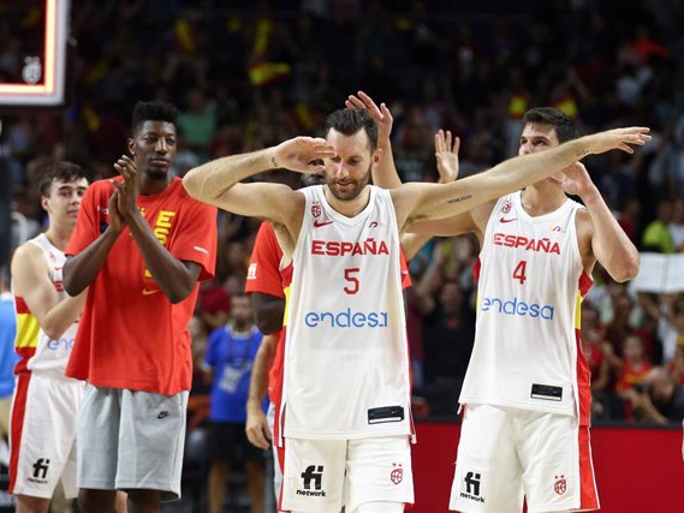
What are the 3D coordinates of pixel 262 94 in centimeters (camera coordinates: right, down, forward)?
(-115, -235, 3875)

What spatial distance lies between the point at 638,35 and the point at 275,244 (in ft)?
84.0

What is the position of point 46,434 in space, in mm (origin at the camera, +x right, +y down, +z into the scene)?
(-1821, 1096, 16463)

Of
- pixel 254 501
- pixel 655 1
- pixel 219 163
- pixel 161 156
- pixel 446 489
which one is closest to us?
pixel 219 163

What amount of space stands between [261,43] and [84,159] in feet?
26.2

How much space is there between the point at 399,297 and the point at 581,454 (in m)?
1.46

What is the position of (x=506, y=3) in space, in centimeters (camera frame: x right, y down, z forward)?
(269, -415, 4376)

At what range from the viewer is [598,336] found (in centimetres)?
2624

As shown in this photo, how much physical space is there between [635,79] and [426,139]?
4923 mm

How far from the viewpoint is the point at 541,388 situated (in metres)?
13.6

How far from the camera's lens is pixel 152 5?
42053 millimetres

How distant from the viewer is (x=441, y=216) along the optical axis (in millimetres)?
13377

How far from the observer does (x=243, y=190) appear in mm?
12514

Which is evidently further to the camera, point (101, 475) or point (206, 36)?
point (206, 36)

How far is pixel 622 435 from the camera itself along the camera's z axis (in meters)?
18.9

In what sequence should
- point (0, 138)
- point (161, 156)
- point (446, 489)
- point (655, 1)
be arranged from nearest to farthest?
1. point (161, 156)
2. point (446, 489)
3. point (0, 138)
4. point (655, 1)

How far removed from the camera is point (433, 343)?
27253 mm

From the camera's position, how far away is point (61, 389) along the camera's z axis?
54.7 ft

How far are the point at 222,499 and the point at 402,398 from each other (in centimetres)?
1250

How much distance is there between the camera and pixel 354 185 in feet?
41.9

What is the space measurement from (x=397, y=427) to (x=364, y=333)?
472 millimetres

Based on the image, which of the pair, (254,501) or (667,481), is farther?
(254,501)

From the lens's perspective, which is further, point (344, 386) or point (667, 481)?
point (667, 481)
